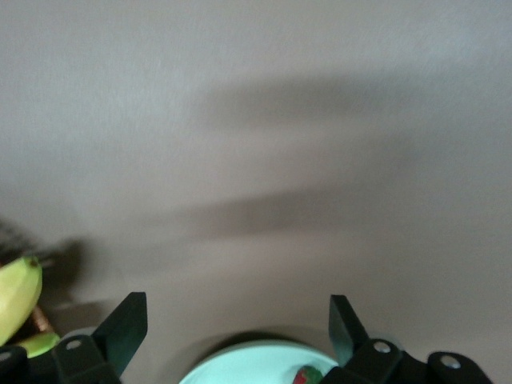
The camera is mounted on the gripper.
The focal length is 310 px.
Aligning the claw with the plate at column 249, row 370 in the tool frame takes 0.001 m to the right and 0.124 m down.
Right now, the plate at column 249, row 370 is 0.180 m from the gripper tips.
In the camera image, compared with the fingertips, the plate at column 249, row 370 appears lower.
